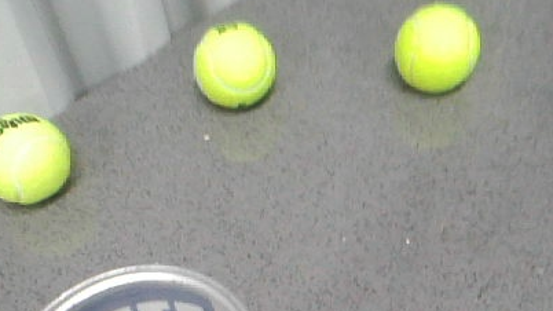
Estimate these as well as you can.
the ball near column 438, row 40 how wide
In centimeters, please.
around 6.6 cm
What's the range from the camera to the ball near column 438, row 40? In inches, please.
around 20.8 in
